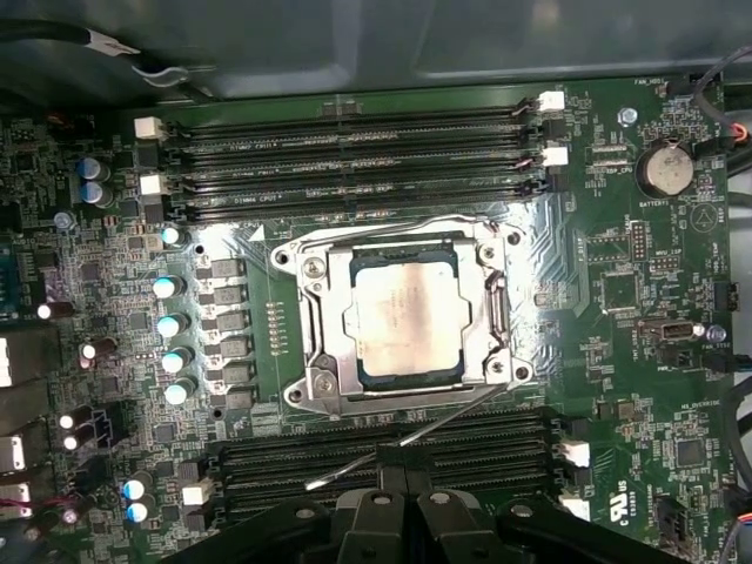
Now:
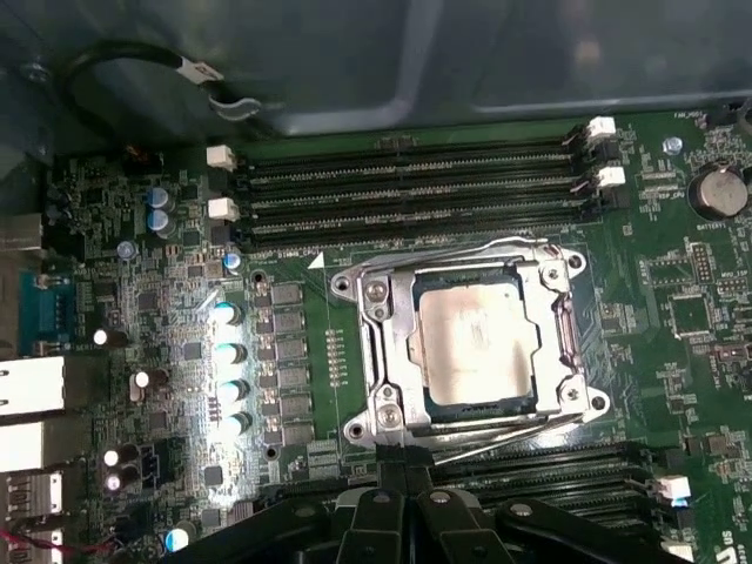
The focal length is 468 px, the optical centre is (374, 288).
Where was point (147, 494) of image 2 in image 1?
[104, 450]
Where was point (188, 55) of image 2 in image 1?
[98, 27]
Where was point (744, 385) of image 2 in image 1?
[659, 358]
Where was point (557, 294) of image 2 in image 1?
[492, 271]
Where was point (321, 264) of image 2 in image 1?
[261, 237]
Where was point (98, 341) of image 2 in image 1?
[42, 315]
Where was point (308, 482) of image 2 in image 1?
[252, 438]
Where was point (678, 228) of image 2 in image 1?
[620, 205]
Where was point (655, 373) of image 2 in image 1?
[578, 345]
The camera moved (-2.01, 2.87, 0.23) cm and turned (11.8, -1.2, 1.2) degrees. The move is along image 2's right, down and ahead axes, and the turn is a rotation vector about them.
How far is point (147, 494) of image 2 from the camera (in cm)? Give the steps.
Match in image 1: (104, 450)
Lens distortion: small
With the camera's turn undone = (104, 450) rotated by (-11.8, 1.2, -1.2) degrees = (95, 571)
Shift in y = 571 − 494 = 77 px
Pixels from centre = 571 − 288 = 283 px
Depth = (focal length × move down − pixels from centre × move ahead) ÷ shift = (468 × 2.87 − 283 × 0.23) ÷ 77 = (1343.16 − 65.09) ÷ 77 = 1278.07 ÷ 77 = 16.6 cm
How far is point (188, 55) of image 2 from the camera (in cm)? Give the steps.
Match in image 1: (98, 27)
Lens distortion: small
With the camera's turn undone = (98, 27) rotated by (-11.8, 1.2, -1.2) degrees = (129, 149)
Shift in y = 149 − 55 = 94 px
Pixels from centre = 149 − 288 = -139 px
Depth = (focal length × move down − pixels from centre × move ahead) ÷ shift = (468 × 2.87 − (-139) × 0.23) ÷ 94 = (1343.16 − (-31.97)) ÷ 94 = 1375.13 ÷ 94 = 14.6 cm
